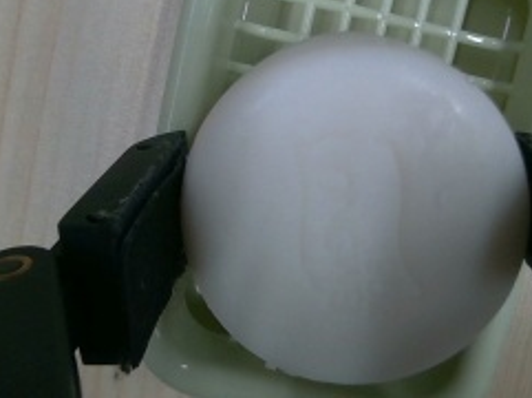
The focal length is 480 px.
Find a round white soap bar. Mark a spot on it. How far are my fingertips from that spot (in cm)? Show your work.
Where the fingertips would meet: at (347, 164), depth ~ 11.4 cm
Round white soap bar: at (356, 184), depth ~ 7.3 cm
Ahead = object depth - fingertip depth = 7.3 - 11.4 = -4.1 cm
Right of the fingertips ~ -0.2 cm
Down from the fingertips ~ 0.0 cm
Total distance = sqrt(ahead**2 + right**2 + down**2) = sqrt((-4.1)**2 + (-0.2)**2 + 0.0**2) = 4.1 cm
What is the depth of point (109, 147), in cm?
13.6
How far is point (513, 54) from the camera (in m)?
0.11
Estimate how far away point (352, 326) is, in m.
0.08
